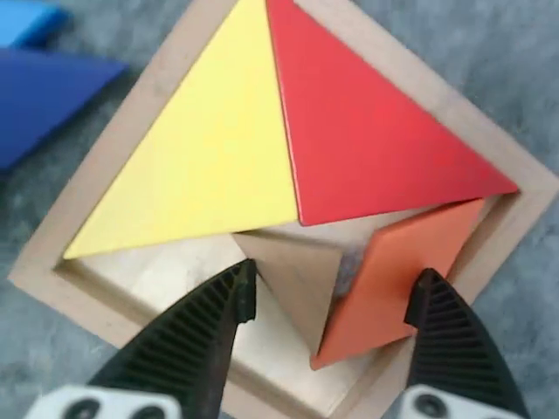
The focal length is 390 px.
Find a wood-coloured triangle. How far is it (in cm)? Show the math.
Position in the image: (298, 268)
Endpoints: (274, 294), (340, 249)
Span in pixels = sqrt((340 - 274)**2 + (294 - 249)**2) = 80 px
Real span ~ 2.6 cm
Distance = focal length * real span / span in pixels = 390 * 2.6 / 80 = 12.7 cm
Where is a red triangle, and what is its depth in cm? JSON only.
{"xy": [371, 153], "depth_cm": 12.0}
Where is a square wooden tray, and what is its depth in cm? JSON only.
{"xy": [111, 294], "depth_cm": 12.5}
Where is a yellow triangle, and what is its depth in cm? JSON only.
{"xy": [208, 172], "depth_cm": 11.8}
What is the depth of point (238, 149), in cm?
11.8
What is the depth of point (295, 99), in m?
0.116
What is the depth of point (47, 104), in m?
0.106
